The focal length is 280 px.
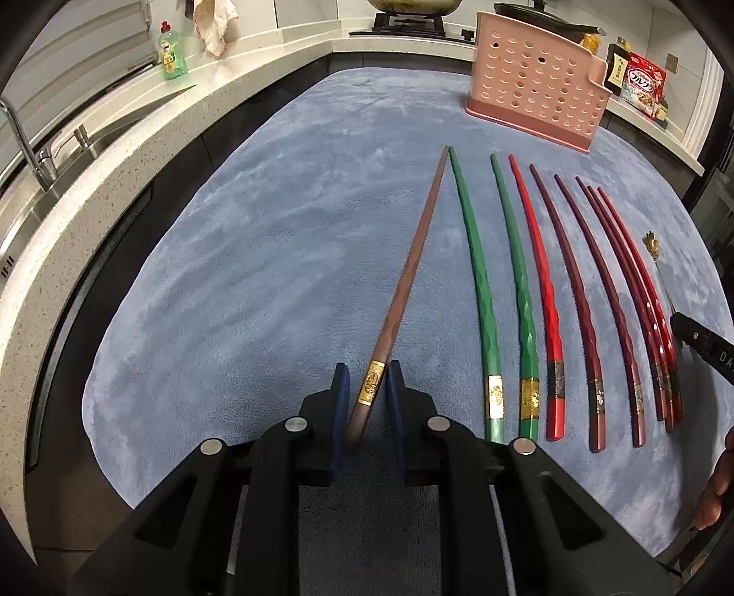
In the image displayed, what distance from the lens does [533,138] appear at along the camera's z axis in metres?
0.259

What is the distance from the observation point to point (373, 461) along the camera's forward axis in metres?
0.103

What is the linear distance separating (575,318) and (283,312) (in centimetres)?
16.6

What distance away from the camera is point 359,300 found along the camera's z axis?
0.466ft

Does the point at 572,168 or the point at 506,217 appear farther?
the point at 572,168

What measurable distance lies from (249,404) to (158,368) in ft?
0.207

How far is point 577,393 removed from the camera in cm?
11.2

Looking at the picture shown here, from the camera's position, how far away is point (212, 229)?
17.4 cm

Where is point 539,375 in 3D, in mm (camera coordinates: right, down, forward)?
(86, 39, 119)

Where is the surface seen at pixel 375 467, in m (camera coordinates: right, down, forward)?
(0.003, 0.070, 0.101)

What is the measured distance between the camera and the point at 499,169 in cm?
20.5

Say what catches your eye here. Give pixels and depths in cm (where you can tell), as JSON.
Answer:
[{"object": "pink perforated utensil holder", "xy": [534, 78]}, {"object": "green chopsticks", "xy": [477, 284], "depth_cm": 14.4}, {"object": "blue mat", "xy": [275, 257], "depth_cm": 15.8}, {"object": "green soap bottle", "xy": [172, 57]}, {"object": "brown chopstick", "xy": [404, 284], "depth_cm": 14.6}]

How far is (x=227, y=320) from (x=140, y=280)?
94 mm

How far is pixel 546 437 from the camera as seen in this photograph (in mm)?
101

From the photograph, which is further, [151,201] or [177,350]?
[151,201]

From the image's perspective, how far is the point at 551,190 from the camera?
19.8cm

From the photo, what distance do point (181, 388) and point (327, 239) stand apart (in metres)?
0.118

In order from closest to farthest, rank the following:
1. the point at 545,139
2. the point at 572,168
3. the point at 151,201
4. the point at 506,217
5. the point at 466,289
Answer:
the point at 466,289, the point at 506,217, the point at 151,201, the point at 572,168, the point at 545,139
